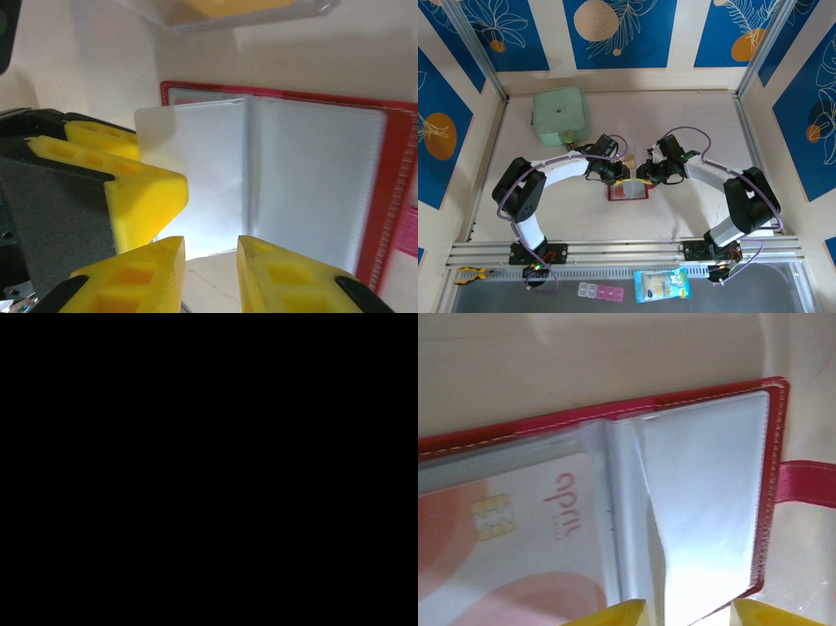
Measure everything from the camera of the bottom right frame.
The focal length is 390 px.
In the wrist camera view, aligning the jaws with the pinkish credit card at column 483, row 553 takes a move of 53 mm to the left and 10 mm up.
Along where the gripper points, the separation between its tips and the pinkish credit card at column 483, row 553 is 12 mm.
